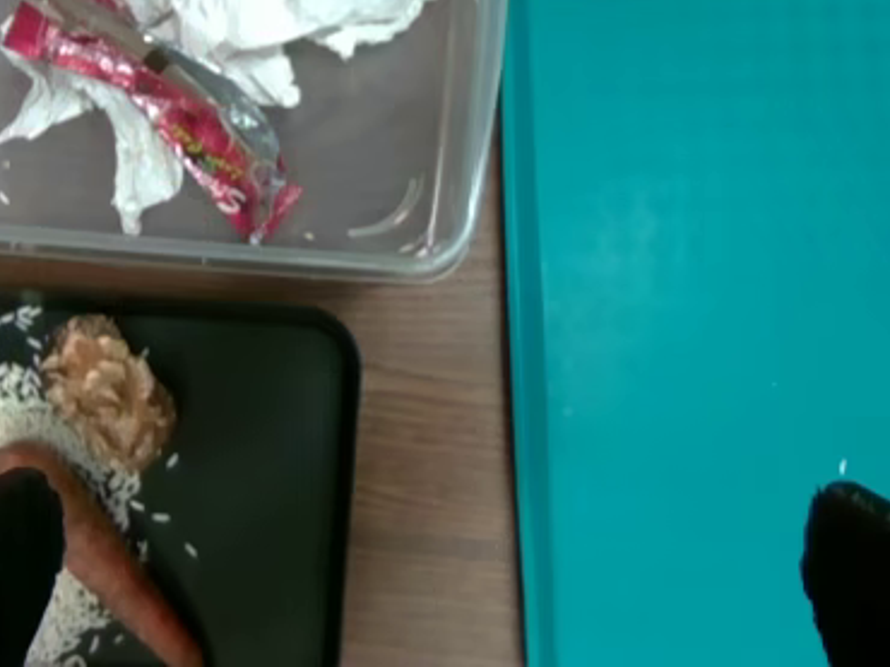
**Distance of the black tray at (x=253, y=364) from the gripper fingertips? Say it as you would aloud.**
twenty-six centimetres

